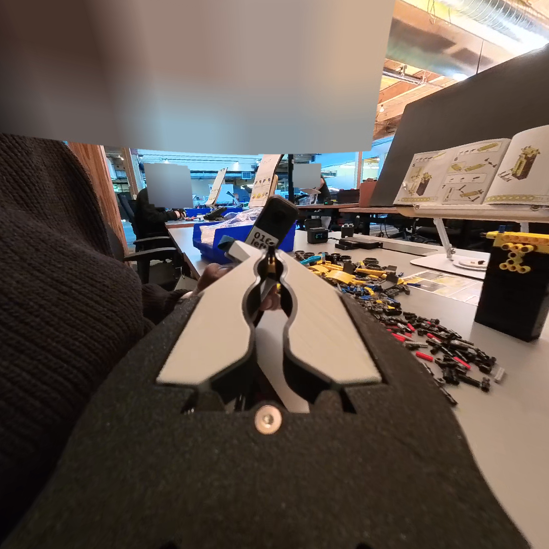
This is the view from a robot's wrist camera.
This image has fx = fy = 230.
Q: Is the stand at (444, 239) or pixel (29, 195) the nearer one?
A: pixel (29, 195)
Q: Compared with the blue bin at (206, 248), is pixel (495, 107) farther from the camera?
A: No
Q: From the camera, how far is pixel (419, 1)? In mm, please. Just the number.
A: 2479
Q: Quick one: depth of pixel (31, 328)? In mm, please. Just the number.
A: 105
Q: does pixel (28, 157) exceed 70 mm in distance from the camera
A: Yes
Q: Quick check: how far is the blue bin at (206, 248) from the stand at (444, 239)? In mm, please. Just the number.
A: 631
